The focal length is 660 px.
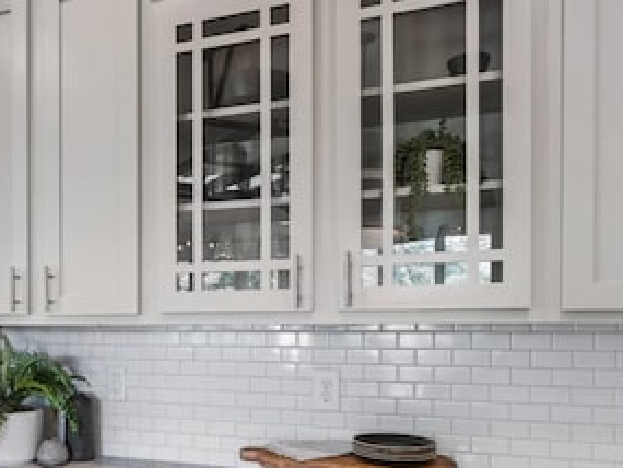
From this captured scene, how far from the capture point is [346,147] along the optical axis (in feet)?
6.08

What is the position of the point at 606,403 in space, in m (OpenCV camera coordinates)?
(0.79, 0.48, 1.95)

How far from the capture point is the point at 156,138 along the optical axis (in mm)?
1969

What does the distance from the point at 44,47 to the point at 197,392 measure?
47.9 inches

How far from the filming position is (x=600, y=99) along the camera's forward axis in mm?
1726

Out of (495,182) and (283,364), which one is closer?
(495,182)

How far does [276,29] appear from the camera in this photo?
194cm

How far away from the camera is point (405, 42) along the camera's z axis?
1.88 metres

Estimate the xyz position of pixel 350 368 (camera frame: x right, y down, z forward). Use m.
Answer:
(0.11, 0.42, 2.07)

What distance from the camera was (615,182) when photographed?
5.57 feet

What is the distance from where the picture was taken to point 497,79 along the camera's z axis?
1.81 m

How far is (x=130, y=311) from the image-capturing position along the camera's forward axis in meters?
1.89

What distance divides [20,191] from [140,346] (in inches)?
26.0

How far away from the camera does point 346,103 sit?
6.14 ft

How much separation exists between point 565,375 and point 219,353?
3.33ft

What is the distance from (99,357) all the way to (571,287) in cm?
148

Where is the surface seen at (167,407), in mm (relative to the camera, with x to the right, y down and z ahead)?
(-494, 595, 2161)

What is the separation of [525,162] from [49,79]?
4.56ft

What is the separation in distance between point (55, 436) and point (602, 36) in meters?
1.95
